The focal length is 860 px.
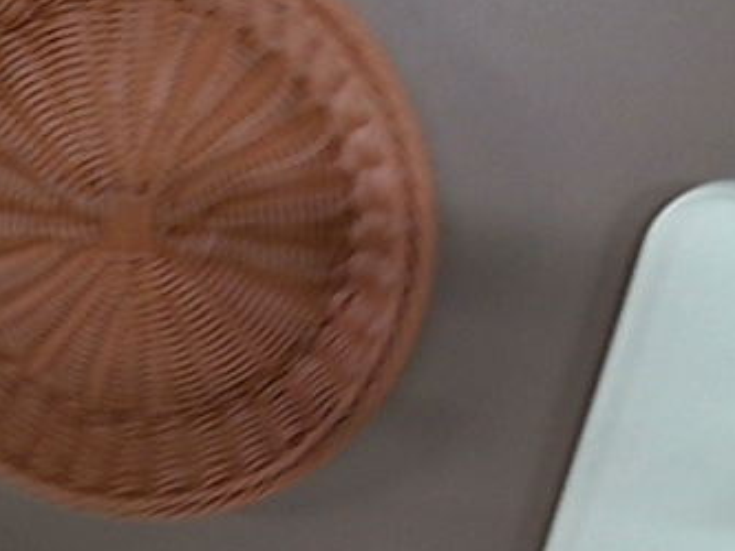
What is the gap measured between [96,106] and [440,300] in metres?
0.200

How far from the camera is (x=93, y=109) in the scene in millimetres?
420

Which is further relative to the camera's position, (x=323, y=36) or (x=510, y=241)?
(x=510, y=241)

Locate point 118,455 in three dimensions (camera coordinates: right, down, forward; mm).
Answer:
(-133, 96, 441)

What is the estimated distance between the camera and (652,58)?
0.424 metres

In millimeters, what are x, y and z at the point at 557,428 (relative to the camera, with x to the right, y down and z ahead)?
(101, 83, 468)

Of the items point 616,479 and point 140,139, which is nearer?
point 140,139

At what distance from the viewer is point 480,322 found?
1.491 feet

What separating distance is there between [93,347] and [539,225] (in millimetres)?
241

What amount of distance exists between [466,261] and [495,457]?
0.112 meters

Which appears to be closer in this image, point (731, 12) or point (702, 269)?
point (731, 12)

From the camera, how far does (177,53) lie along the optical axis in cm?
41.2

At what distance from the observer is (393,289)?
0.392 meters

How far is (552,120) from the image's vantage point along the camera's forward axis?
430 mm

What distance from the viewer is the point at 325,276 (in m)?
0.436

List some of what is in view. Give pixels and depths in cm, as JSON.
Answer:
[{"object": "tray", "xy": [722, 439], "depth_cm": 46.8}]

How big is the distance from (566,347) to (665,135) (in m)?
0.115

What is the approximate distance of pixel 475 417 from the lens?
46.7cm
